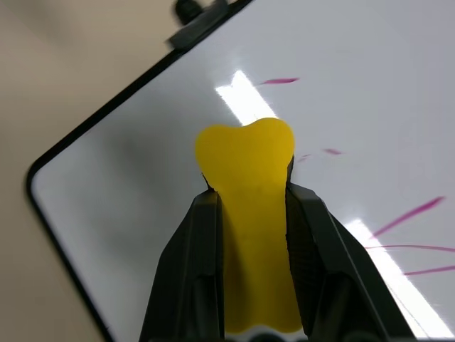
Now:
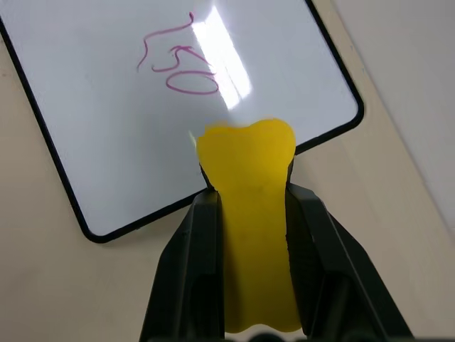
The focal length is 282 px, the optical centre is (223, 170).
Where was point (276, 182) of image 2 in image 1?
moved
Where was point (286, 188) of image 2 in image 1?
on the gripper
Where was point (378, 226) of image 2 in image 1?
out of view
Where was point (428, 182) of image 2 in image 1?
out of view
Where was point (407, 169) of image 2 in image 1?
out of view
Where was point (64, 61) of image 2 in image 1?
out of view
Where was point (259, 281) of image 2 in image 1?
moved
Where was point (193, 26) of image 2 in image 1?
out of view
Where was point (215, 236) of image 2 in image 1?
on the gripper
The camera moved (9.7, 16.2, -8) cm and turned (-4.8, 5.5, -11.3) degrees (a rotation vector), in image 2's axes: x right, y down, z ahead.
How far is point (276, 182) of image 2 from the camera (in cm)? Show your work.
In image 1: it moved, so can't triangulate
Depth by eye ~ 8.9 cm
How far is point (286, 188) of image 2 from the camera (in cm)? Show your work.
In image 1: it moves with the camera, so can't triangulate
Depth by eye ~ 8.9 cm
